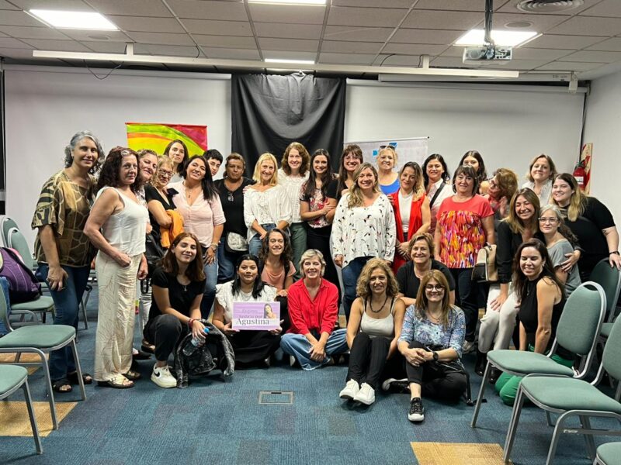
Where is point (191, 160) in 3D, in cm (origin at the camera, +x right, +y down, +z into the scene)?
(-89, -54, 385)

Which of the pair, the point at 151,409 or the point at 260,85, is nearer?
the point at 151,409

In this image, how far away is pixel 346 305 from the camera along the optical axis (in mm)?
4004

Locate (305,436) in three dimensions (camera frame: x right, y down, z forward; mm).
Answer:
(-25, 1022, 2574)

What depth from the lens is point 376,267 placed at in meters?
3.35

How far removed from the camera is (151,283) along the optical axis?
10.9 feet

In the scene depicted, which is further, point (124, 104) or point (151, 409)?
point (124, 104)

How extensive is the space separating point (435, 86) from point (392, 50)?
1.53 metres

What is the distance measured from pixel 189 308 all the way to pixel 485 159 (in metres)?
4.70

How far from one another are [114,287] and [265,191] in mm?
1602

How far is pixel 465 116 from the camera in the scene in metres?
6.60

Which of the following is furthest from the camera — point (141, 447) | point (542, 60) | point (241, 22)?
point (542, 60)

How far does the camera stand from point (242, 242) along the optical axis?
429 cm

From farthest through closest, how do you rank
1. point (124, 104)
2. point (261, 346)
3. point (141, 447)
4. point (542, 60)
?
point (124, 104) → point (542, 60) → point (261, 346) → point (141, 447)

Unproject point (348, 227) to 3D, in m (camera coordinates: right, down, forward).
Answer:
(0.29, -0.04, 3.84)

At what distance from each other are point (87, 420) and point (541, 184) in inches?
134

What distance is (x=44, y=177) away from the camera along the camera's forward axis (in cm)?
642

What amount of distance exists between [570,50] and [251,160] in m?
3.63

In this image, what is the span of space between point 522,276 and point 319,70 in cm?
316

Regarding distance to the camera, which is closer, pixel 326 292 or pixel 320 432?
pixel 320 432

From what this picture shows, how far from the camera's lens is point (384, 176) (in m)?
4.36

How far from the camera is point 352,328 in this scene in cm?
343

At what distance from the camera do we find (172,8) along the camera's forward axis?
408 cm
